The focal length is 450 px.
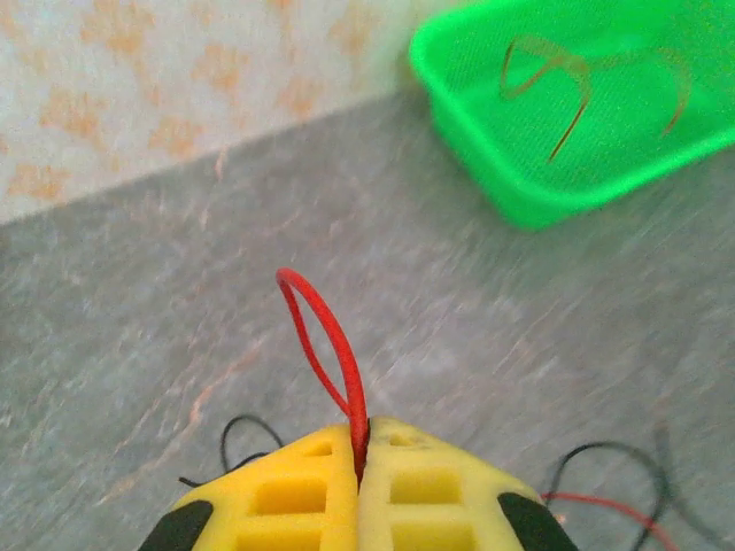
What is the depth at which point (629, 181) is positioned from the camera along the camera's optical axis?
37.1 centimetres

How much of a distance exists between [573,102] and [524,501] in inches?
23.00

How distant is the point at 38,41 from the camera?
35.9 centimetres

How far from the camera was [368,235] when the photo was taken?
1.529ft

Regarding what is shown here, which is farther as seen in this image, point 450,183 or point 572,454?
point 450,183

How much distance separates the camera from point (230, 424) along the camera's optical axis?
384mm

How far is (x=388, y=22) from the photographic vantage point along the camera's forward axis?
0.478 metres

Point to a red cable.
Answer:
(327,340)

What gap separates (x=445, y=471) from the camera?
0.232ft

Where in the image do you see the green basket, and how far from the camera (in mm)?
(505, 184), 387 mm

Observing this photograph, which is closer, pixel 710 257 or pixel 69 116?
pixel 69 116

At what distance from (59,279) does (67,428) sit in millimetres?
151

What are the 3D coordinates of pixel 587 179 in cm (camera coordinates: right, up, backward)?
(24.5, 10.5, -48.7)

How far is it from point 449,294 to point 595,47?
1.339 ft

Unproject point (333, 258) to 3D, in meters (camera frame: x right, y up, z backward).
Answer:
(-0.028, 0.018, -0.455)

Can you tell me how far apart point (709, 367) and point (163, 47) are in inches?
22.34

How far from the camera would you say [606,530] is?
345 millimetres

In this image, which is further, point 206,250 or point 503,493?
point 206,250

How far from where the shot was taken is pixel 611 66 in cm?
56.0
